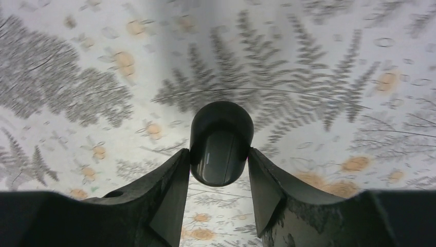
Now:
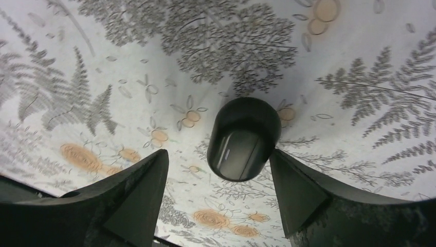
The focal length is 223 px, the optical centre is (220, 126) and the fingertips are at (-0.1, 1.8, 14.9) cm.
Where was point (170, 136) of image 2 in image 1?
[95, 170]
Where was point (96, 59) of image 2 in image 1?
[18, 131]
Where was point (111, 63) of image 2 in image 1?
[28, 131]
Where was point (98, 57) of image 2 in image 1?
[19, 129]
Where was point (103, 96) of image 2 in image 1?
[36, 155]
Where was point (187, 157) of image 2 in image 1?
[117, 182]
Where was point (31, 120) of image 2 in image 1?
out of view
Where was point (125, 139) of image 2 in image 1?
[68, 182]
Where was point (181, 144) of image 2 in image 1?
[106, 173]
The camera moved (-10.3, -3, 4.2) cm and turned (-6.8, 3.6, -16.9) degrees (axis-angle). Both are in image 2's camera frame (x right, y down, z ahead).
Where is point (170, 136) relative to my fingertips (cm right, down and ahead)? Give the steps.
Same point in image 1: (95, 170)
Lens distortion: small
Corrected for the turn = (95, 170) rotated by (6.8, -3.6, 16.9) degrees = (73, 103)
Parallax in x = 73 - 170 = -97 px
Pixels from centre = 73 - 220 = -147 px
Depth = (focal length * move right - pixels from centre * move ahead) / parallax = (223 * (-10.3) - (-147) * 4.2) / (-97) = (-2296.9 - (-617.4)) / (-97) = -1679.5 / (-97) = 17.3 cm
Right of the camera = (x - centre x) * depth / focal length = (170 - 220) * 17.3 / 223 = -3.9 cm
Down from the camera = (y - centre y) * depth / focal length = (136 - 126) * 17.3 / 223 = 0.8 cm
From the fingertips = (right, down, depth) - fingertips = (-3.9, 0.8, 17.3) - (-0.1, 1.8, 14.9) = (-3.8, -1.0, 2.4) cm
Would closing now pinch that exact spot? no
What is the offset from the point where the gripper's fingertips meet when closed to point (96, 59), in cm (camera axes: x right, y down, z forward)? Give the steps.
Same point in image 1: (18, 131)
Lens distortion: small
Corrected for the turn = (18, 131) rotated by (6.8, -3.6, 16.9) degrees = (-2, 38)
Parallax in x = -2 - 96 = -98 px
Pixels from centre = -2 - 220 = -222 px
Depth = (focal length * move right - pixels from centre * move ahead) / parallax = (223 * (-10.3) - (-222) * 4.2) / (-98) = (-2296.9 - (-932.4)) / (-98) = -1364.5 / (-98) = 13.9 cm
Right of the camera = (x - centre x) * depth / focal length = (96 - 220) * 13.9 / 223 = -7.7 cm
Down from the camera = (y - centre y) * depth / focal length = (59 - 126) * 13.9 / 223 = -4.2 cm
From the fingertips = (right, down, depth) - fingertips = (-7.7, -4.2, 13.9) - (-0.1, 1.8, 14.9) = (-7.6, -6.0, -1.0) cm
Would closing now pinch that exact spot? no
